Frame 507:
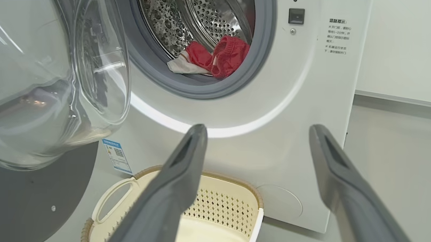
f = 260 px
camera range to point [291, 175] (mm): 484
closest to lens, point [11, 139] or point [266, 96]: point [11, 139]
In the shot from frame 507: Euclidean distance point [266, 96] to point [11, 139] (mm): 331
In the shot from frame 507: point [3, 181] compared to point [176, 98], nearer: point [3, 181]
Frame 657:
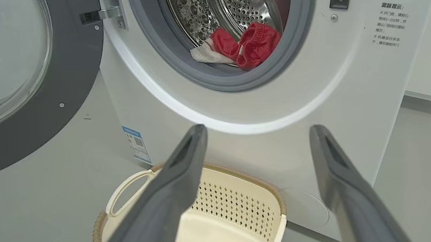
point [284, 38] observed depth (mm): 350
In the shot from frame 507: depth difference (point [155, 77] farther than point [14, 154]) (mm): 275
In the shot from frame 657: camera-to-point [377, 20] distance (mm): 267
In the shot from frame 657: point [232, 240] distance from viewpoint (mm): 539
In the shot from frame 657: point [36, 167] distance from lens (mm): 794
